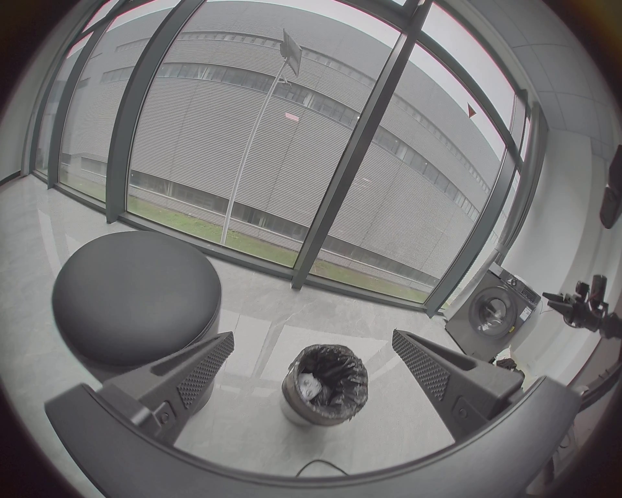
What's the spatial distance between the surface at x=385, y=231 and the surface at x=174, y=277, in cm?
From the surface at x=385, y=231 to the surface at x=174, y=277 it is 119.3 cm.
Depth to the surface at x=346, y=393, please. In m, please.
The estimated depth of the surface at x=346, y=393 from the camera is 0.383 m.
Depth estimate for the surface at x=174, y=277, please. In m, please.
Measured from the camera, the surface at x=174, y=277 is 0.235 m away.
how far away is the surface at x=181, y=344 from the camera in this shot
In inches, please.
Seen from the camera, the surface at x=181, y=344 lies at a depth of 6.5 in.
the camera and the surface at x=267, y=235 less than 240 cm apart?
Yes.
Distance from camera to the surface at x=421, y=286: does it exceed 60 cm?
Yes.
